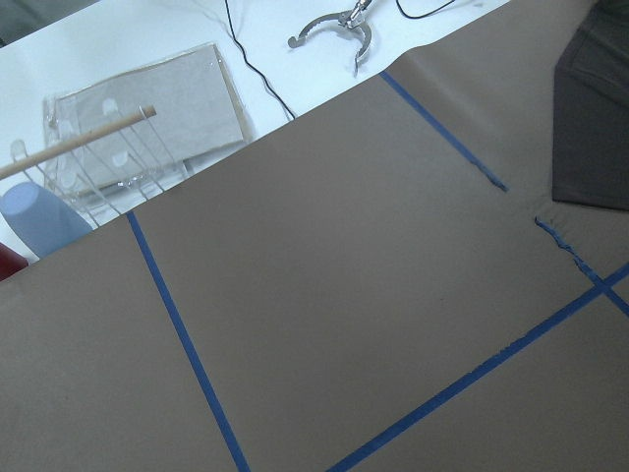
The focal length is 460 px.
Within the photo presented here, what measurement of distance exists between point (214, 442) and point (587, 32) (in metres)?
0.716

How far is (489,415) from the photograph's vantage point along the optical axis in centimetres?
43.1

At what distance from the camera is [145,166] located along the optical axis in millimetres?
748

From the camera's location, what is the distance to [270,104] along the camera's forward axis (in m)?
0.806

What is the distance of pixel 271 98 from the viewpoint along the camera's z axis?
813mm

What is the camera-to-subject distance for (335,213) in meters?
0.562

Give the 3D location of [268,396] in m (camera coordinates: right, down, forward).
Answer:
(-0.047, 0.162, 0.468)

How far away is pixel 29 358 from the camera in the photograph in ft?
1.728

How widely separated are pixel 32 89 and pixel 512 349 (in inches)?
38.59

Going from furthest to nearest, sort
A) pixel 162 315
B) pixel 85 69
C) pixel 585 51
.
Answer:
pixel 85 69
pixel 585 51
pixel 162 315

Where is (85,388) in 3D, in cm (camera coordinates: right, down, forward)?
(-25.2, 16.5, 50.0)

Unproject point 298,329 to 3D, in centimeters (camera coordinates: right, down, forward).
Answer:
(-1.8, 9.9, 49.8)

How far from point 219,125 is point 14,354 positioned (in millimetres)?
455

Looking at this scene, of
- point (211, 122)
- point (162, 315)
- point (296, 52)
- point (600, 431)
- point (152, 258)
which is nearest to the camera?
point (600, 431)

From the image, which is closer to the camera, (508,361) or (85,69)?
(508,361)

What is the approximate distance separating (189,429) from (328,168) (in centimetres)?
34.6

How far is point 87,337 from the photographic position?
0.529 metres

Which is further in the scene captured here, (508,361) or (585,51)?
(585,51)

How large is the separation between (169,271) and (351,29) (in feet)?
1.919

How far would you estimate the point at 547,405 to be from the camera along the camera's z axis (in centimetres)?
42.7

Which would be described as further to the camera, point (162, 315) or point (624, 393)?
point (162, 315)

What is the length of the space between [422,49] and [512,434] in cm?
52.2

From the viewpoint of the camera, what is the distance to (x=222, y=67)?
860mm
